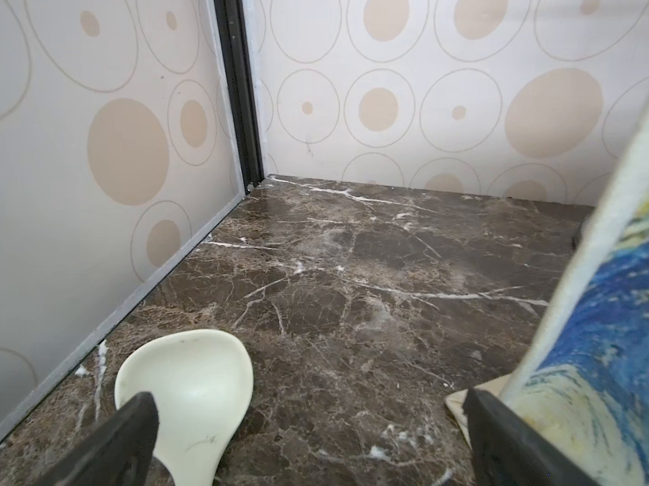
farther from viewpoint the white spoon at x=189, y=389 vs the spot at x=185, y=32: spot at x=185, y=32
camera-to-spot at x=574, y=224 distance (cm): 38.5
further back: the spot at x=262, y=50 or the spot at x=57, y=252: spot at x=262, y=50
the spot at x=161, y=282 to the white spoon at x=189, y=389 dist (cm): 14.6
